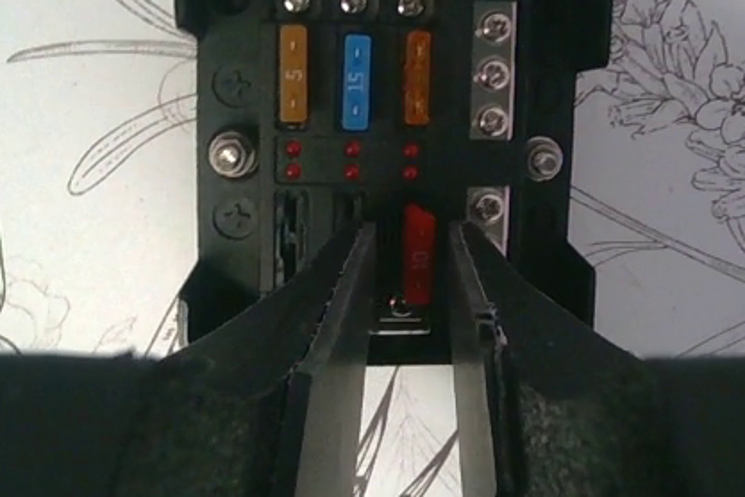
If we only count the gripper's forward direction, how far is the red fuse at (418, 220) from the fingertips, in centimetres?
Approximately 0.7 centimetres.

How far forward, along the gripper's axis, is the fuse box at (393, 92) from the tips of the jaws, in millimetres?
Approximately 29 millimetres.

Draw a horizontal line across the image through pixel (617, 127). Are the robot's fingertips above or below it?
Below.

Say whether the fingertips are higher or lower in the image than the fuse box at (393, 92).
Lower.

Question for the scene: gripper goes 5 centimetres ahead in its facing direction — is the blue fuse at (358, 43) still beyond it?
No.

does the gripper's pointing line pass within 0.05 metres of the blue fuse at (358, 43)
Yes.

